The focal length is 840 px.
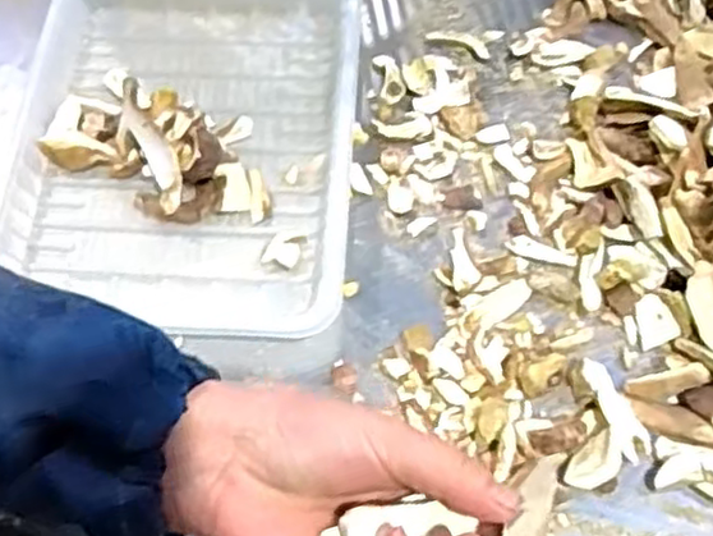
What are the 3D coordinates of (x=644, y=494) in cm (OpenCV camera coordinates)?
(14.6, 11.4, 44.2)

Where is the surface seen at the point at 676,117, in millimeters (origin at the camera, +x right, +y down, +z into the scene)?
(194, -92, 514)

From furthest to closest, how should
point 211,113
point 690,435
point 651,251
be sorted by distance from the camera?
point 211,113 → point 651,251 → point 690,435

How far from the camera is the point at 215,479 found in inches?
11.91

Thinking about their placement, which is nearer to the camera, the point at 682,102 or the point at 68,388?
the point at 68,388

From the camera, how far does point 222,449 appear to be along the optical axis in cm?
30.5

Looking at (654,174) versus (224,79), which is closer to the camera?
(654,174)

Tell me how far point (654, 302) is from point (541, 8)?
228 millimetres

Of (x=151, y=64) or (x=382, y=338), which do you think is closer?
(x=382, y=338)

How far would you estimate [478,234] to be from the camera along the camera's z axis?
504 millimetres

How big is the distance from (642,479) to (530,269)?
4.93 inches

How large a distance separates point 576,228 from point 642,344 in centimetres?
7.6

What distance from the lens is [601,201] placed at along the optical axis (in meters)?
0.508

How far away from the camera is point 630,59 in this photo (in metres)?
0.560

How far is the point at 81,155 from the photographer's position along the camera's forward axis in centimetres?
51.0

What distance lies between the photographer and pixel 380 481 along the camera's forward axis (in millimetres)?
307

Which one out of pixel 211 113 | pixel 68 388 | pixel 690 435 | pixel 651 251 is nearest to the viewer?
pixel 68 388

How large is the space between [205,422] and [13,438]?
0.225ft

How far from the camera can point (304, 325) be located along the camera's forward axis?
1.477 ft

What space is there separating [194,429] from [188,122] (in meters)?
0.243

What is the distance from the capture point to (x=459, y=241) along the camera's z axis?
1.645 feet

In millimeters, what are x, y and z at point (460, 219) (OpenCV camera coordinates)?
(63, -30, 508)

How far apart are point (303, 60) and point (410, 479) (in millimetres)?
336
